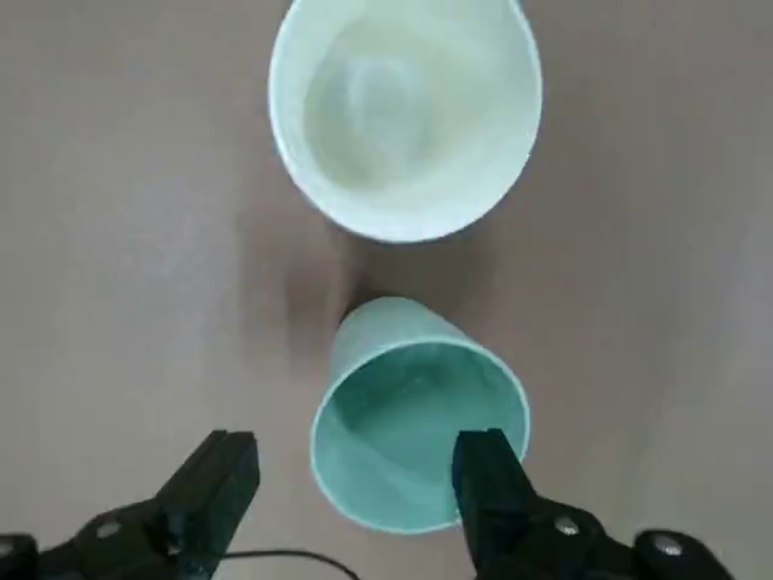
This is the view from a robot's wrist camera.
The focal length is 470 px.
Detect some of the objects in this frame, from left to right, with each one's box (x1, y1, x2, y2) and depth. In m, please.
1. white cup: [268, 0, 542, 243], 0.206 m
2. teal plastic cup: [310, 297, 530, 534], 0.243 m

